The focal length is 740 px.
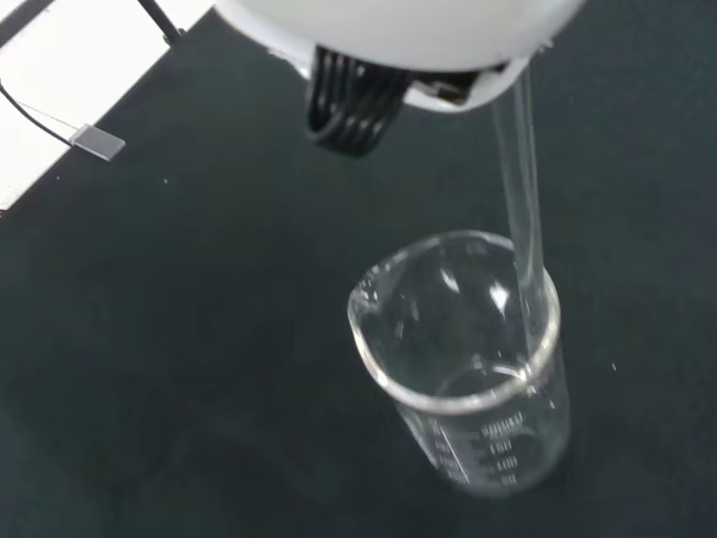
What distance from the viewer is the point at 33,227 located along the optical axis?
489 mm

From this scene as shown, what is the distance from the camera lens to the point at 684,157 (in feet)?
1.24

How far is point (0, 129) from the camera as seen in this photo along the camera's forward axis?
192.1 cm

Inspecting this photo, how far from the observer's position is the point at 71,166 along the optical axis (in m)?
0.51

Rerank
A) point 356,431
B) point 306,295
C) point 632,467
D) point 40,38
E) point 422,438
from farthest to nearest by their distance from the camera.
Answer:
point 40,38, point 306,295, point 356,431, point 632,467, point 422,438

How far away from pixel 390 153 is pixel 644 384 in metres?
0.20

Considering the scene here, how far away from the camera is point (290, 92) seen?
1.621 feet

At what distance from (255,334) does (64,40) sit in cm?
194.5

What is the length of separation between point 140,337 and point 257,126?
15.9 centimetres

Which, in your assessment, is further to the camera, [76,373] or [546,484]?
[76,373]

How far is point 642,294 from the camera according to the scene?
0.34 meters

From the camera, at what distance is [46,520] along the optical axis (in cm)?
36.2

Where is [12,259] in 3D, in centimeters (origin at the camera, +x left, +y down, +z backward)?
(22.0, -0.6, -47.7)

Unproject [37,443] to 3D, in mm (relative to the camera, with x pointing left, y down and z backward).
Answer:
(167, 91, -390)

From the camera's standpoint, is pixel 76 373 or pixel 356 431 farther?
pixel 76 373

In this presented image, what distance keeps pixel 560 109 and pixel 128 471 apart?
0.30m

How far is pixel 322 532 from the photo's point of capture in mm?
321

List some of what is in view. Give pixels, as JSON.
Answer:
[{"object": "rod", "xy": [521, 200]}, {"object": "beaker", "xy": [472, 360]}]
